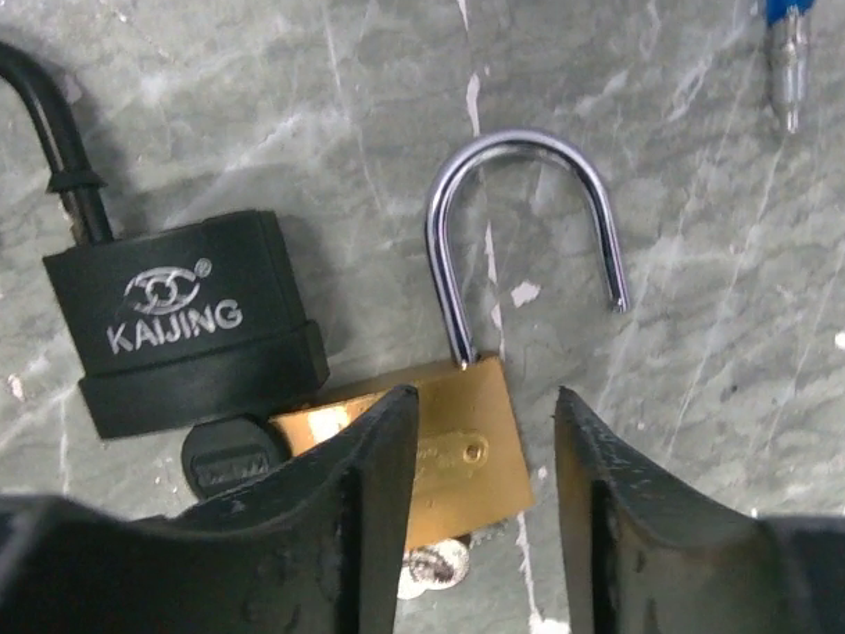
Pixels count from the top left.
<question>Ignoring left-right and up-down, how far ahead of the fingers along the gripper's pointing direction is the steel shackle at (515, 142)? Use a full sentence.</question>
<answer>Along the tool axis, the steel shackle at (515, 142) sits beyond the tool tip by 6.6 cm.</answer>
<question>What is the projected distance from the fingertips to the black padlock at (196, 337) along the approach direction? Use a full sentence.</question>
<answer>Along the tool axis, the black padlock at (196, 337) sits beyond the tool tip by 0.7 cm.</answer>
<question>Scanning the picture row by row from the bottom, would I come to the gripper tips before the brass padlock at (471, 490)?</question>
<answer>No.</answer>
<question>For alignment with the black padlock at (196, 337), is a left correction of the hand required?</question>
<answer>Yes</answer>
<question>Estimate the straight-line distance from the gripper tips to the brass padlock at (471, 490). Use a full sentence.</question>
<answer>The distance separating the brass padlock at (471, 490) from the fingertips is 4.3 cm.</answer>
